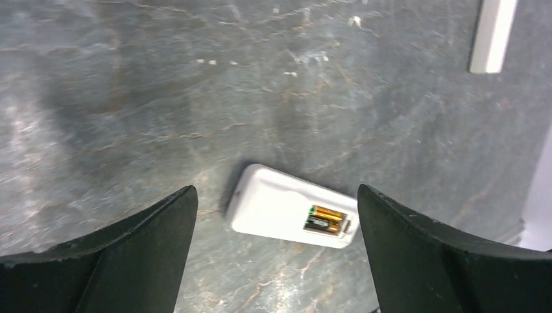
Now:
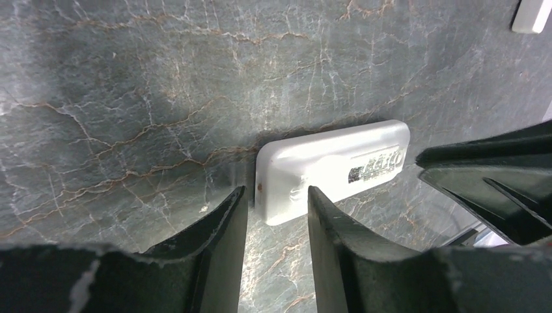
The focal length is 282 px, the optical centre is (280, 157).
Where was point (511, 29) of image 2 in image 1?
[470, 71]
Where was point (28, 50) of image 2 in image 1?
[50, 173]
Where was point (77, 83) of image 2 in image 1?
[80, 187]
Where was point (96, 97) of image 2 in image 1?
[93, 193]
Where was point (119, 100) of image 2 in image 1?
[108, 192]
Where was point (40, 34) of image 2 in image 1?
[57, 163]
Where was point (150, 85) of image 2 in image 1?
[129, 179]
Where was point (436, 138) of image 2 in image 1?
[405, 176]
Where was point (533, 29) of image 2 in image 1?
[487, 72]
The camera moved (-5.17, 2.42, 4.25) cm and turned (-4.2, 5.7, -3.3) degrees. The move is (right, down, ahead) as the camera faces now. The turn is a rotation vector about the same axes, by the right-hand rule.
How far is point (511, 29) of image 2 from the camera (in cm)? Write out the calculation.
In image 1: (470, 71)
Lens distortion: small
With the camera's turn undone = (470, 71) rotated by (4.2, -5.7, 3.3) degrees = (440, 64)
Shift in x = 440 - 511 = -71 px
Pixels from centre = 440 - 280 = 160 px
Depth = (focal length × move right - pixels from centre × move ahead) / shift = (282 × (-5.17) - 160 × 4.25) / (-71) = (-1457.94 - 680) / (-71) = -2137.94 / (-71) = 30.1 cm
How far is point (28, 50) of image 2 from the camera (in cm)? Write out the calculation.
In image 1: (50, 173)
Lens distortion: small
With the camera's turn undone = (50, 173) rotated by (4.2, -5.7, 3.3) degrees = (-1, 137)
Shift in y = 137 - 50 = 87 px
Pixels from centre = 137 - 157 = -20 px
Depth = (focal length × move down - pixels from centre × move ahead) / shift = (282 × 2.42 - (-20) × 4.25) / 87 = (682.44 - (-85)) / 87 = 767.44 / 87 = 8.8 cm
